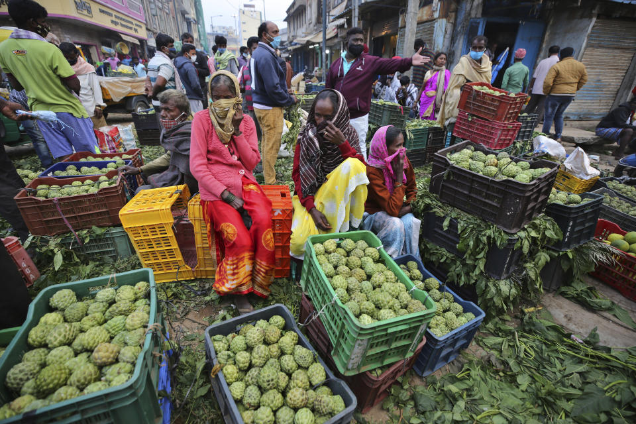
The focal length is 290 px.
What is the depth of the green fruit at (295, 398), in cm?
204.5
